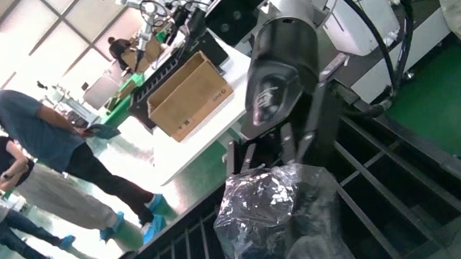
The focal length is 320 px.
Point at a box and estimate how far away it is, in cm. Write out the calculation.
Pixel: (196, 89)
Edges: (158, 125), (216, 70)
Size in pixels = √((216 − 158)² + (125 − 70)²) = 80 px
Real size ≈ 29.5 cm
Depth = focal length × real size / size in pixels = 320 × 29.5 / 80 = 118.0 cm
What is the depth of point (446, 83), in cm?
144.0
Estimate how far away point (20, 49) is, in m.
5.73
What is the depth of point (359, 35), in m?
1.45
